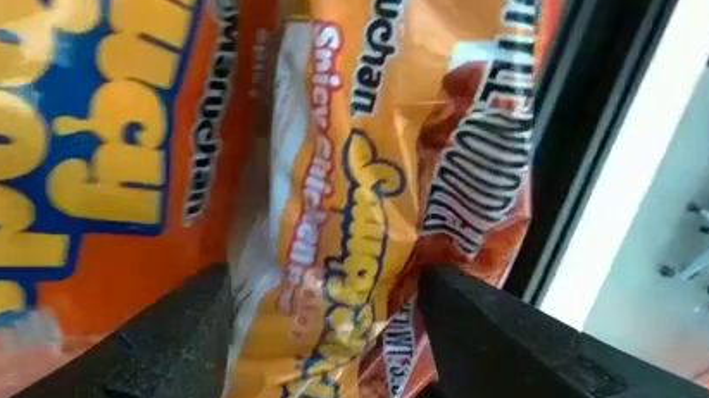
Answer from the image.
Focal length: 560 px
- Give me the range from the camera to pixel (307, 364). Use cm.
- 10.6 cm
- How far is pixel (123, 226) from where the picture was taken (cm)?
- 10.1 cm
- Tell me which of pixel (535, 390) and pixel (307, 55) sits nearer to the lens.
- pixel (535, 390)
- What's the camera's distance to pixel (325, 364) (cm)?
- 10.7 cm
